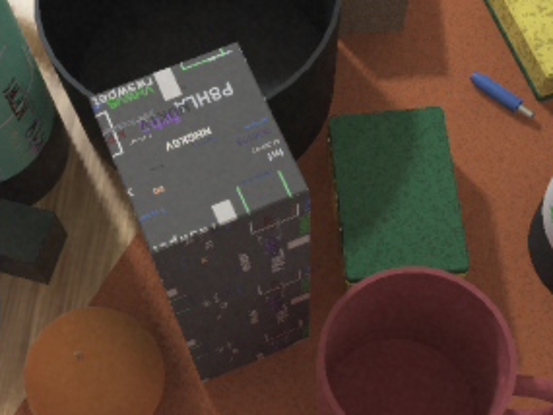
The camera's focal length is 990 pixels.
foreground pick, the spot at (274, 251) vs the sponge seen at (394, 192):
the spot at (274, 251)
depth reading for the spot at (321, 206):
59 cm
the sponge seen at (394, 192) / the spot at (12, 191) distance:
22 cm
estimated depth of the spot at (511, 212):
59 cm
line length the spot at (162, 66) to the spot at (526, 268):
26 cm
